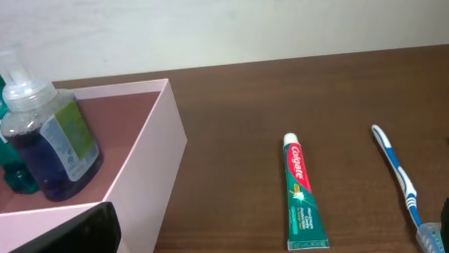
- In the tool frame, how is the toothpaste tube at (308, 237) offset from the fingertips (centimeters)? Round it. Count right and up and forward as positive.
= +3, -14, +12
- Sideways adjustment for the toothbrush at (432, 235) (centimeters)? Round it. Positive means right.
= +5
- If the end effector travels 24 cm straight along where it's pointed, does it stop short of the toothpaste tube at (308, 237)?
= nope
